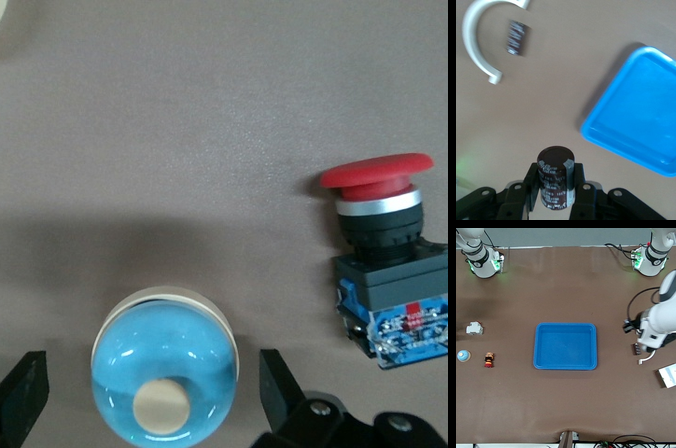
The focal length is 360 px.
How much up or down, in gripper terms, separates the jaws' aim from the red push-button at (x=386, y=252)?
1. down: 5 cm
2. up: 5 cm
2

In this picture, the red push-button at (x=386, y=252) is left of the gripper or right?
1. right
2. left
1

distance camera the red push-button at (x=386, y=252)
1. 5 cm
2. 13 cm
3. 8 cm
4. 21 cm
2

